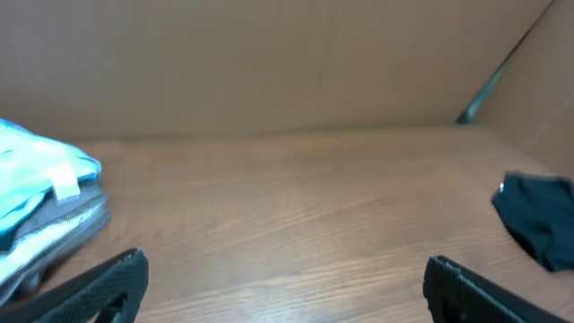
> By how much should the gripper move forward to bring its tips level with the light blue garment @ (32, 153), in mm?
266 mm.
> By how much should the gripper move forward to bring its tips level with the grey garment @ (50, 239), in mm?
200 mm.
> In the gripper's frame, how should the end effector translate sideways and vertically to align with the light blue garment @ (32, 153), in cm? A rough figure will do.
Left: 33 cm, down: 8 cm.
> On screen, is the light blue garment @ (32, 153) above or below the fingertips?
Above.
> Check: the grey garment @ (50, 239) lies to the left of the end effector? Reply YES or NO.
YES.
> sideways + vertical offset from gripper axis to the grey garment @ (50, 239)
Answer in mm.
Left: 287 mm, down: 164 mm.
